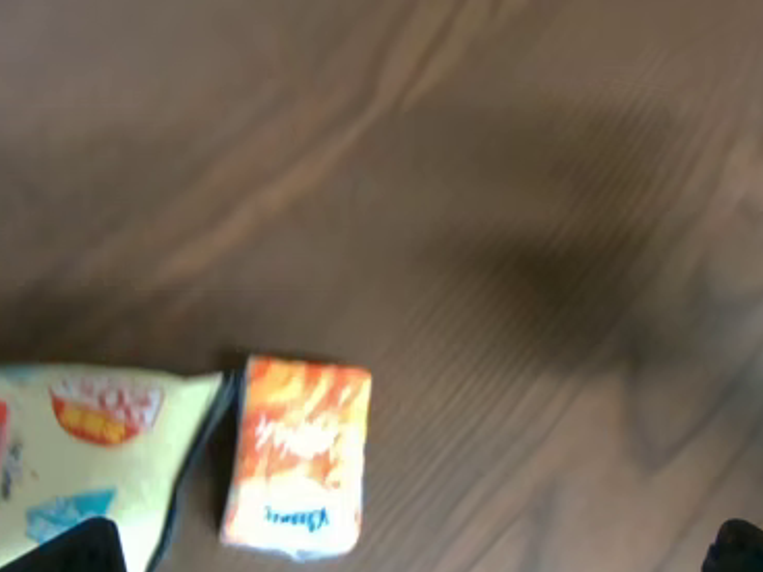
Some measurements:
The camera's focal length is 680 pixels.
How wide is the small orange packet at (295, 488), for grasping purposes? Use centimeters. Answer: 4.9
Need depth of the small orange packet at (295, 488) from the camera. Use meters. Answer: 0.260
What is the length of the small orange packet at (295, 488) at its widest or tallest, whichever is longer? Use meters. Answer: 0.074
